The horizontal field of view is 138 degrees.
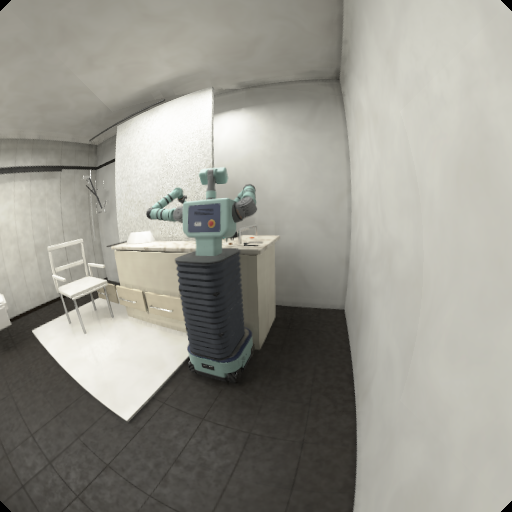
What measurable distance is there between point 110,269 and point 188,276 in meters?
3.319

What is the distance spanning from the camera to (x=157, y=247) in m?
1.765

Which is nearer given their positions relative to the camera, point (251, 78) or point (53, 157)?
point (251, 78)

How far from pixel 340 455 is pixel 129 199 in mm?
2942

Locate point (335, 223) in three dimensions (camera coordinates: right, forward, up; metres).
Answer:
(0.841, 2.133, 0.344)

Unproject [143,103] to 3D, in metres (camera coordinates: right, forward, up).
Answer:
(-1.467, 2.009, 1.989)

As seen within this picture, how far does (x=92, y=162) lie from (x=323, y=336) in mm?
4615

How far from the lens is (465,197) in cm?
28.4

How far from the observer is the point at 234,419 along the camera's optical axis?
3.295 feet

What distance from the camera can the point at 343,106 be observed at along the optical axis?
1785 mm

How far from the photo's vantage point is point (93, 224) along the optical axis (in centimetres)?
289.1

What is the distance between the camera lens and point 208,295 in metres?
1.147

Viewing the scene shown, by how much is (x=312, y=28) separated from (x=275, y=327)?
276.7 centimetres

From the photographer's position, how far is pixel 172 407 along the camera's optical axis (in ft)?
3.467

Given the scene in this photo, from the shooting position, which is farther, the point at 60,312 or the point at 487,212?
the point at 60,312

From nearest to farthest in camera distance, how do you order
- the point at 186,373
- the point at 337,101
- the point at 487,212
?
the point at 487,212
the point at 186,373
the point at 337,101

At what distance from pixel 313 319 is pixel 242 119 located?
2402 mm

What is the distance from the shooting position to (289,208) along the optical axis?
88.31 inches

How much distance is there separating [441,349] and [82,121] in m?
3.955

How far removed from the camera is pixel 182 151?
1.814m

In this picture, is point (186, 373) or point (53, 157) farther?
point (53, 157)

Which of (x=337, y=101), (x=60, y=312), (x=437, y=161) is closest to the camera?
(x=437, y=161)

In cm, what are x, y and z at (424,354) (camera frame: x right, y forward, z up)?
(47.2, 42.1, -27.6)
